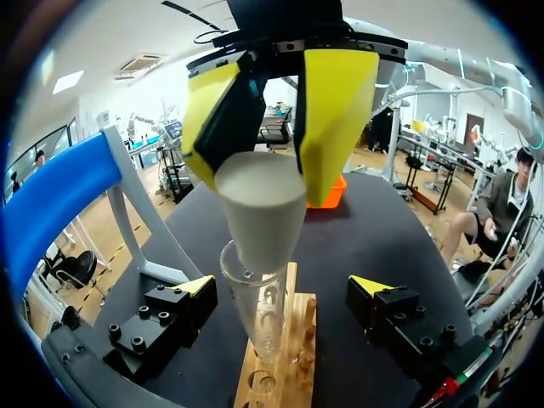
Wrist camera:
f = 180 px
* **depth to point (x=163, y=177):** 94.8 inches
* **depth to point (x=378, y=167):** 115.1 inches
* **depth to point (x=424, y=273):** 10.1 inches
